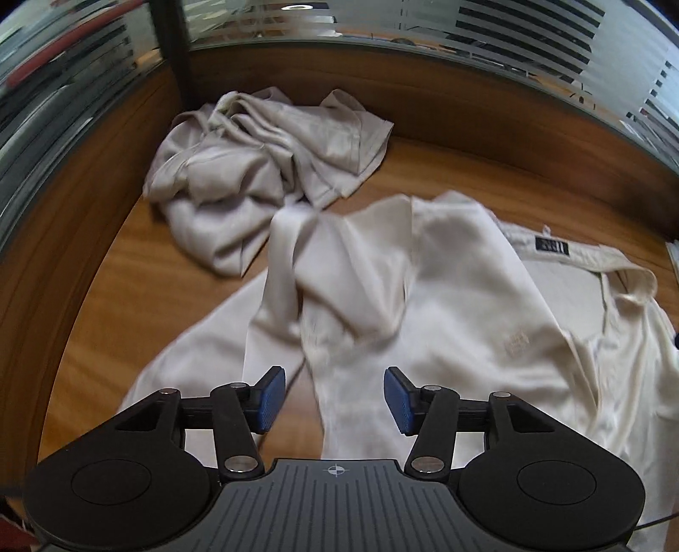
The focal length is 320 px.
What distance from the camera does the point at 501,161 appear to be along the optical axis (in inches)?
15.79

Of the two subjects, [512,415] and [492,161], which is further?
[492,161]

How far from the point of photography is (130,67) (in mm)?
265

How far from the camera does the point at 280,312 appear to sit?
0.845 ft

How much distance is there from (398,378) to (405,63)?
375 mm

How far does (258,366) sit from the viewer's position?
249mm

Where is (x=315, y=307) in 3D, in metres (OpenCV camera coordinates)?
(-0.019, 0.011, 0.261)

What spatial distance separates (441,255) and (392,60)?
255 millimetres

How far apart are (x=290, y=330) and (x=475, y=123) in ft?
1.190

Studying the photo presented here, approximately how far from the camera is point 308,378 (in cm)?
25.6

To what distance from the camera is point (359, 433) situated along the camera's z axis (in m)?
0.238

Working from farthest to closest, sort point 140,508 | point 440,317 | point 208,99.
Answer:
point 208,99
point 440,317
point 140,508

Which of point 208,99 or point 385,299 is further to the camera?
point 208,99

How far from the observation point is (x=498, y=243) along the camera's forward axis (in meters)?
0.273

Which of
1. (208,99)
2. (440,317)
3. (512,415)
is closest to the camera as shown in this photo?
(512,415)

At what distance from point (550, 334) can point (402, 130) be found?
328 mm

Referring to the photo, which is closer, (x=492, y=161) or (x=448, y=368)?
(x=448, y=368)

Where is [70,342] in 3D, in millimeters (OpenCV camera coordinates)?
(-304, 54, 258)

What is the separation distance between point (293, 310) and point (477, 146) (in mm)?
354

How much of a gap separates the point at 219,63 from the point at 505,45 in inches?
15.03

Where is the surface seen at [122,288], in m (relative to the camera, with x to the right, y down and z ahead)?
(-0.240, -0.007, 0.291)

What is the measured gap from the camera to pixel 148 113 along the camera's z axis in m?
0.316

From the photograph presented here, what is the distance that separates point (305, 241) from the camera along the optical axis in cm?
26.3
